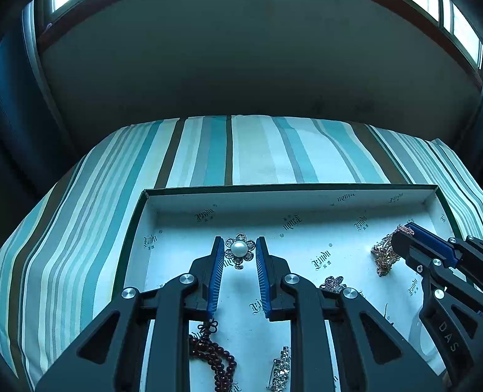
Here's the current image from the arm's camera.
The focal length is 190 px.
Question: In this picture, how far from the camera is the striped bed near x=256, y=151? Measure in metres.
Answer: I'd say 0.233 metres.

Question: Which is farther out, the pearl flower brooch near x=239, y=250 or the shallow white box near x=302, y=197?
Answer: That would be the shallow white box.

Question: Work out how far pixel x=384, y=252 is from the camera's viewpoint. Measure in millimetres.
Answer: Approximately 123 millimetres.

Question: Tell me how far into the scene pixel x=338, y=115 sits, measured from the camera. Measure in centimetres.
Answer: 51.8 centimetres or so.

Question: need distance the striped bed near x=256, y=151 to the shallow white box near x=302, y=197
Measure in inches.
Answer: roughly 4.1 inches

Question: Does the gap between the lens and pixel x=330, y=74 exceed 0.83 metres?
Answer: no

